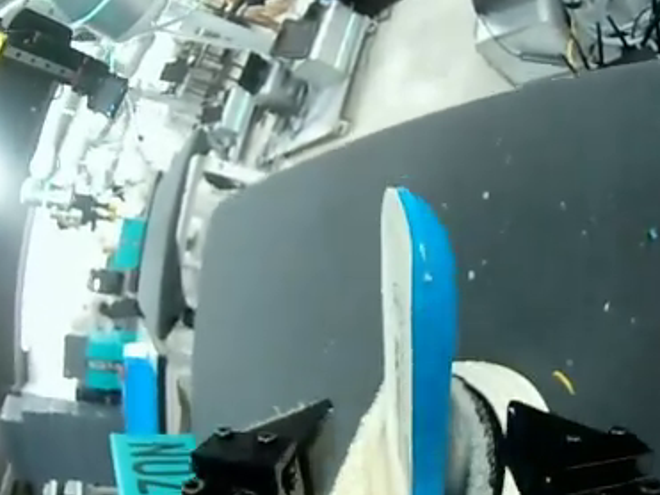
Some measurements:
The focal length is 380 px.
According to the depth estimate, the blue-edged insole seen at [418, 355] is 0.072 m from the camera.
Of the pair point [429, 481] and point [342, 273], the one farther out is point [342, 273].
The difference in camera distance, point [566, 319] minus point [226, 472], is 0.061 m.
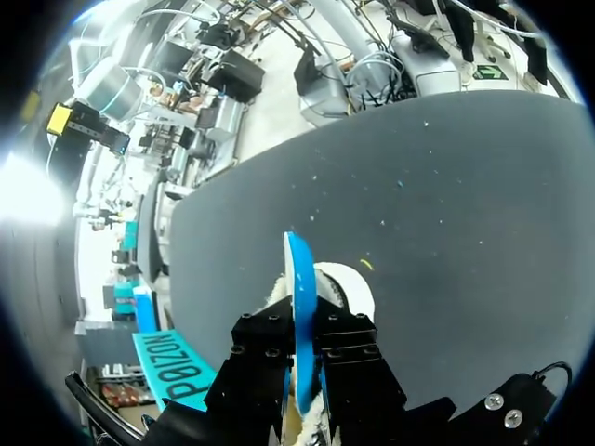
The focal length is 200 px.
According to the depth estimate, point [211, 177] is 1.831 m from the camera.
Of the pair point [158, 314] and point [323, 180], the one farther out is point [158, 314].
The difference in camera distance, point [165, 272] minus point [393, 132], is 0.822 m.
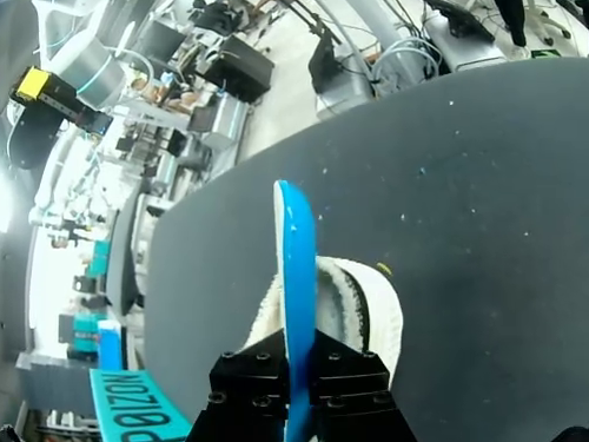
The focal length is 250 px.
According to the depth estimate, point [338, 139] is 0.221 m from the camera.
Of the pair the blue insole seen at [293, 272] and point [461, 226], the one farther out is point [461, 226].
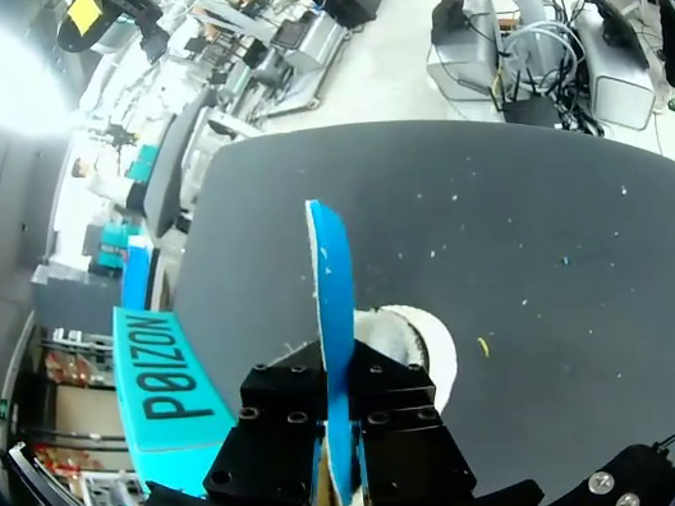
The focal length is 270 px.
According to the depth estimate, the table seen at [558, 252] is 0.122 m from the camera.
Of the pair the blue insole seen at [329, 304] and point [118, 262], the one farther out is point [118, 262].
